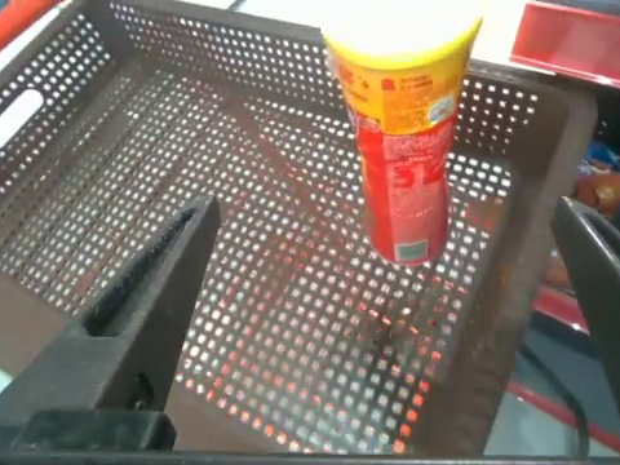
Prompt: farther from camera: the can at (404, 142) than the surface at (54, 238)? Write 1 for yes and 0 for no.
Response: 0

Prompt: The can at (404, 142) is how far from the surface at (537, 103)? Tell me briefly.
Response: Estimated: 19 cm.

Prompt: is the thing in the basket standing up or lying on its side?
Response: standing upright

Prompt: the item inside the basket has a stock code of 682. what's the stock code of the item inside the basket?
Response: its stock code is 682.

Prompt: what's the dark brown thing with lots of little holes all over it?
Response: it's a perforated plastic basket.

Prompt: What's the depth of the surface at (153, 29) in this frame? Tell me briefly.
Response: I'd say 47 cm.

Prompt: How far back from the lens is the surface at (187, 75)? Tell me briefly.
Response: 48 cm or so.

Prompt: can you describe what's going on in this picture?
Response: a red and yellow canister stands in a dark brown plastic basket full of small holes. dark gripper fingers come in from the left and right edges. around the basket there are some red edges, a dark cable and a few blurry items.

